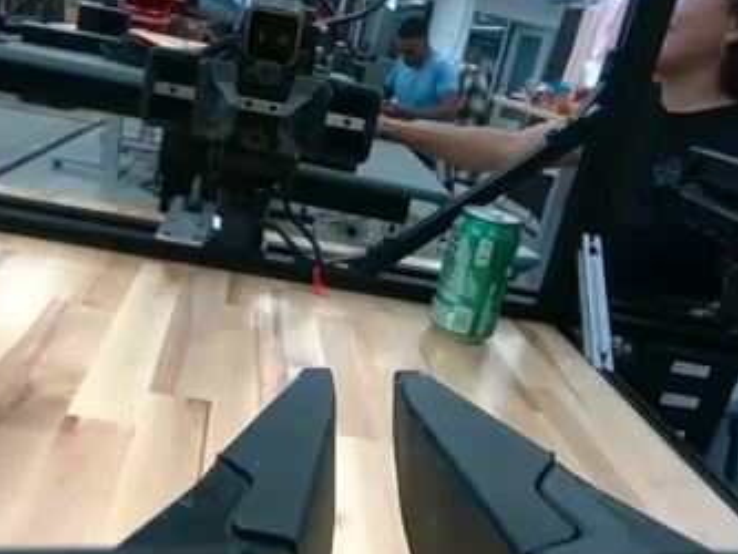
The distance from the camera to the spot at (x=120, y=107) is 42.0 in.
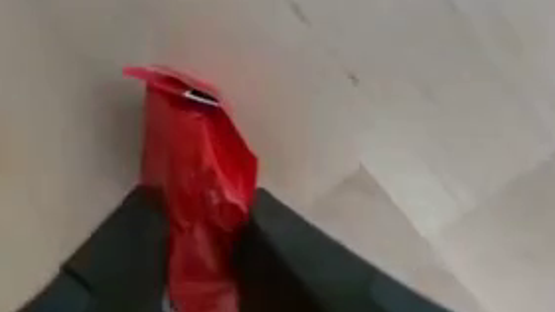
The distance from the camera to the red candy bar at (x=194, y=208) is 3.8 in.
